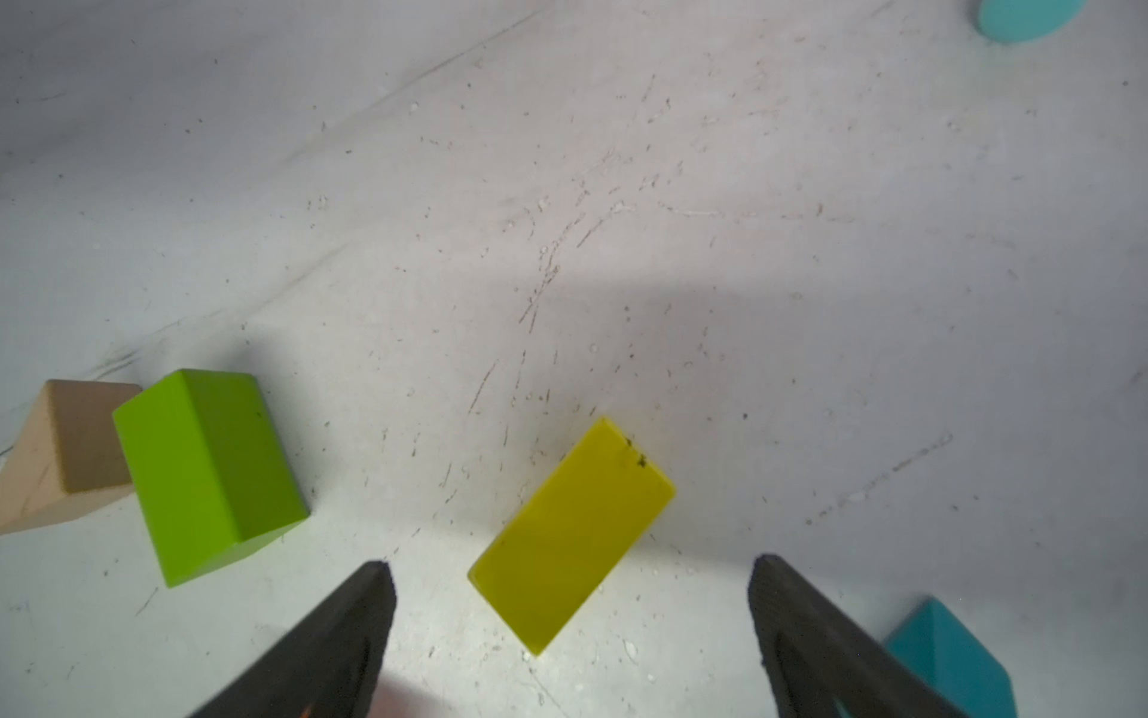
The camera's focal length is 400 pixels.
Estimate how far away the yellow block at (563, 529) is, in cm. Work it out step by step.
True span: about 3.0 cm
Opposite edges: (528, 500), (611, 570)
Span in pixels = sqrt((611 - 528)^2 + (570 - 500)^2) = 109 px
Distance from the camera = focal length * true span / span in pixels = 400 * 3.0 / 109 = 11.0 cm
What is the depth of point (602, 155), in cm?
16.0
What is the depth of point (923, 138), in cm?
14.7
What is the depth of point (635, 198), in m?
0.157
